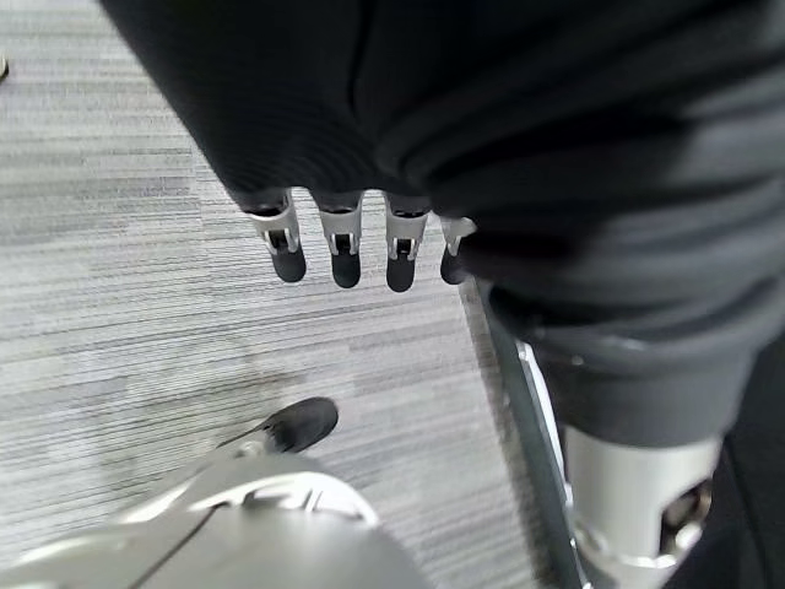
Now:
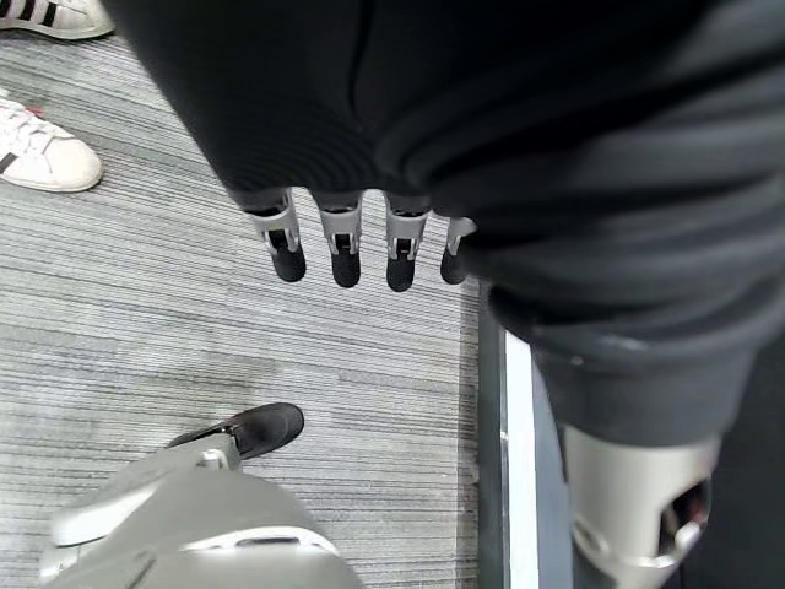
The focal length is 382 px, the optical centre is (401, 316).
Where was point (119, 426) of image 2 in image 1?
[157, 455]
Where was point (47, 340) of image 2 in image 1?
[56, 397]
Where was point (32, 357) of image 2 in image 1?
[48, 417]
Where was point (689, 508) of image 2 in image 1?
on the gripper
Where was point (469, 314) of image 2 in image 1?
hidden
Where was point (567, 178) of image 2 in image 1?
on the gripper
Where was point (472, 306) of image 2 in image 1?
hidden
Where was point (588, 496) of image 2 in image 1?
on the gripper
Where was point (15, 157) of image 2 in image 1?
out of view
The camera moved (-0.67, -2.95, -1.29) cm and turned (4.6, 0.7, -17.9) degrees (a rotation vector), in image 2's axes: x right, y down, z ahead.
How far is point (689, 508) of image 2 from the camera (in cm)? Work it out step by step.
Match in image 1: it moves with the camera, so can't triangulate
Depth by eye: about 7.7 cm
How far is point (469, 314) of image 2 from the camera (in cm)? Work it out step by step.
Match in image 1: hidden, so can't triangulate
Depth by eye: about 76.5 cm
